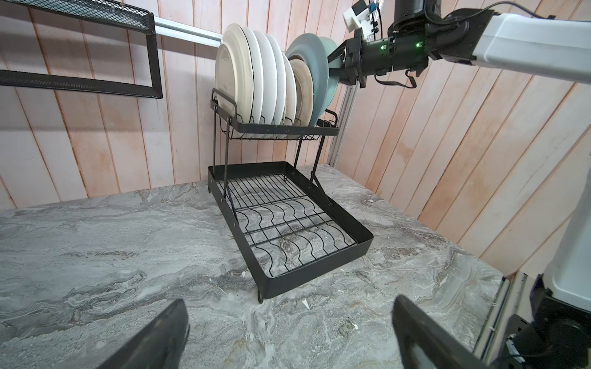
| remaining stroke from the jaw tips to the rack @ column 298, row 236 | 0.369 m. |
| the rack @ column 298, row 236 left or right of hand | Right. |
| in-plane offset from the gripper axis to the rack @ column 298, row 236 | Right by 0.029 m; down by 0.253 m. |
